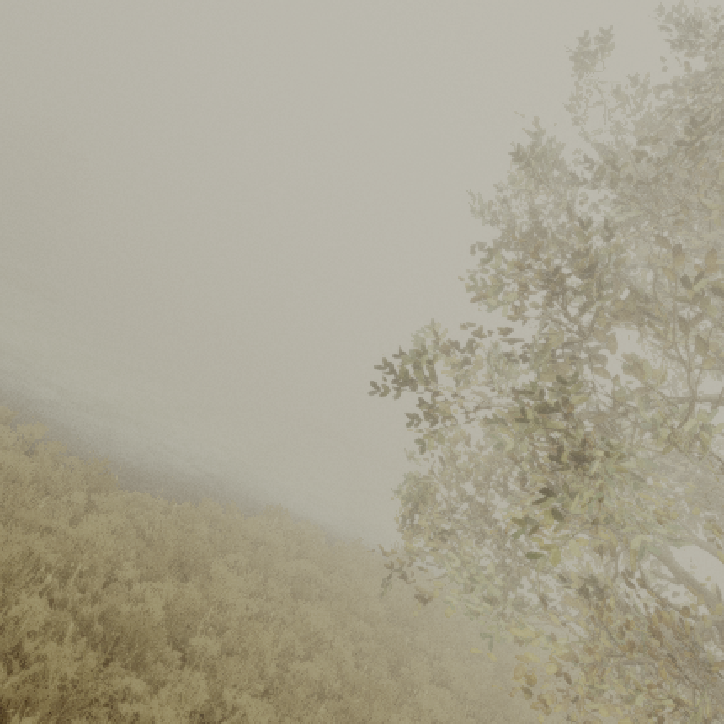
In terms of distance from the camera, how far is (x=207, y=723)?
653 centimetres

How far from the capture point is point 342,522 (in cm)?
2138

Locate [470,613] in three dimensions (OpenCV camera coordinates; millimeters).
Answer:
(1471, 3380, 7896)

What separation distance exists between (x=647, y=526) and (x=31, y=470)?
893 centimetres

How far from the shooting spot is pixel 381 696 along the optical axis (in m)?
7.99

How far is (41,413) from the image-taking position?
48.1 ft

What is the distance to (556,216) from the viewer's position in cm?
903

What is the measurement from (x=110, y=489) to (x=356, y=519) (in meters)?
14.8

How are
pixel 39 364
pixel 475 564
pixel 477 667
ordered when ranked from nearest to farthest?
pixel 475 564 < pixel 477 667 < pixel 39 364

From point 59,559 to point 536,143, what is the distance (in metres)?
8.26

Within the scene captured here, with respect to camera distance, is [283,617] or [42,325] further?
[42,325]

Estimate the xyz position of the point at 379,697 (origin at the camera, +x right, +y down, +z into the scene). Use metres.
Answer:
(0.22, 4.49, 7.93)

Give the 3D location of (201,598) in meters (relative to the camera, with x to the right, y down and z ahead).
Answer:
(-2.32, 3.34, 8.12)

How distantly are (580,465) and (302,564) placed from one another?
24.8ft

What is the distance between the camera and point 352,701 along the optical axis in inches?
291

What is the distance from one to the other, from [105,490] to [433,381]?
756cm

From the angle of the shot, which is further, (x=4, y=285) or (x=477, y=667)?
(x=4, y=285)

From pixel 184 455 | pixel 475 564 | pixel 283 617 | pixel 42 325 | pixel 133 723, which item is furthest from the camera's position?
pixel 42 325

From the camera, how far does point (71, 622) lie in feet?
20.1

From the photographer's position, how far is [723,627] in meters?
7.53

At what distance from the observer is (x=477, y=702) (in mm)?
10643

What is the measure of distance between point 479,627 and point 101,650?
10.8m

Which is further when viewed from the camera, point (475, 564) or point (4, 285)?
point (4, 285)
